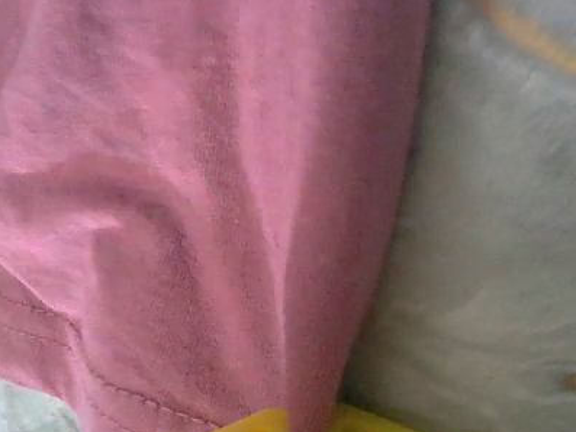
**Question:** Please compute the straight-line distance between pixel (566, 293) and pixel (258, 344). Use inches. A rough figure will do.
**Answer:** 2 in

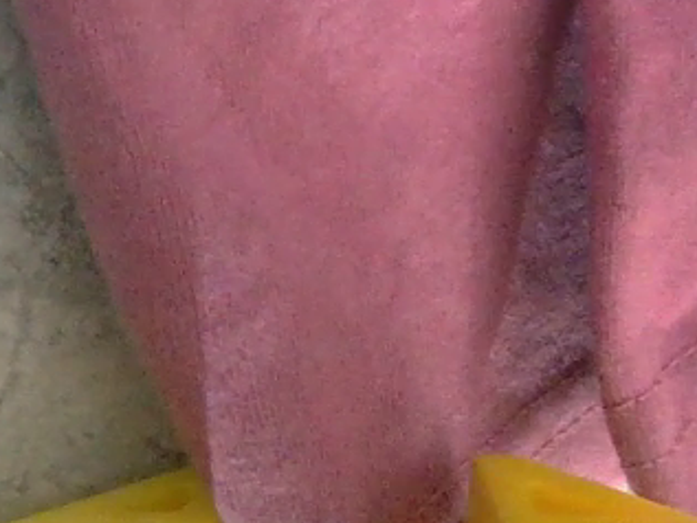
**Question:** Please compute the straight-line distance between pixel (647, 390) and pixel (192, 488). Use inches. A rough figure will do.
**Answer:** 2 in

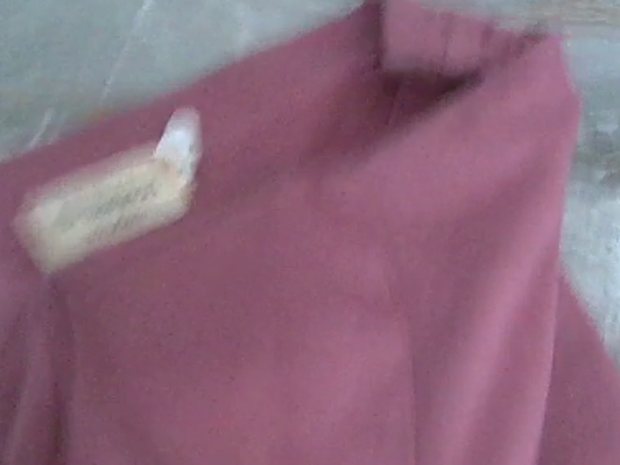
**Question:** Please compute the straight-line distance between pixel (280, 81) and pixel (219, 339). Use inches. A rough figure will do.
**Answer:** 3 in

